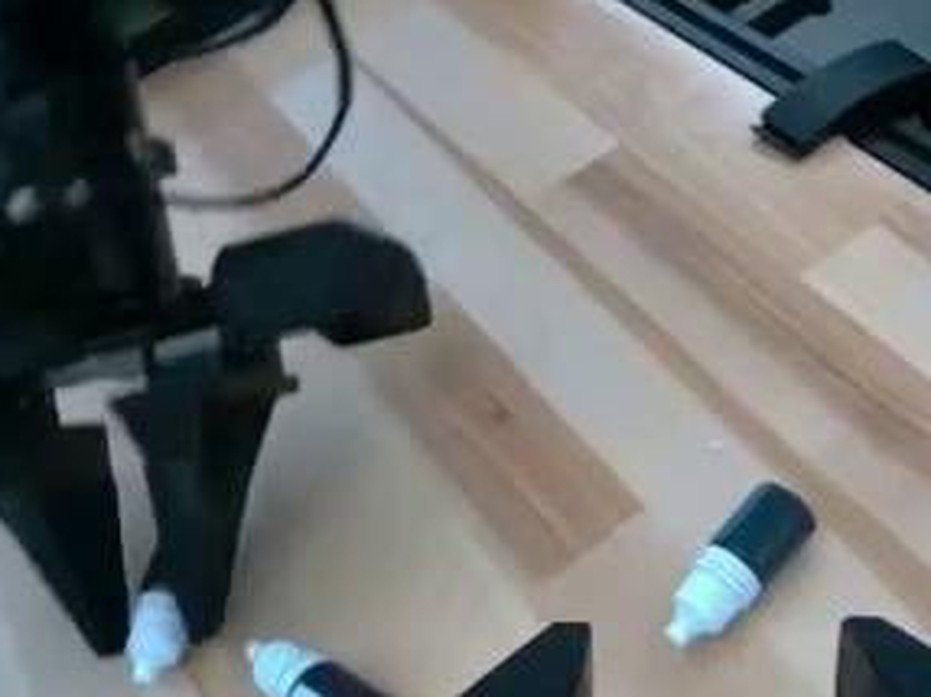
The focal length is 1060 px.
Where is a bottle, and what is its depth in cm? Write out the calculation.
Pixel: (766, 529)
Endpoints: (672, 639), (796, 497)
Apparent size = √((796 - 672)² + (639 - 497)²) = 189 px
True size ≈ 4.9 cm
Distance from the camera = focal length × true size / apparent size = 1060 × 4.9 / 189 = 27.5 cm
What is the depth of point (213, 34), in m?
0.49
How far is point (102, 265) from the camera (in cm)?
26.9
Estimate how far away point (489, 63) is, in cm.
44.0
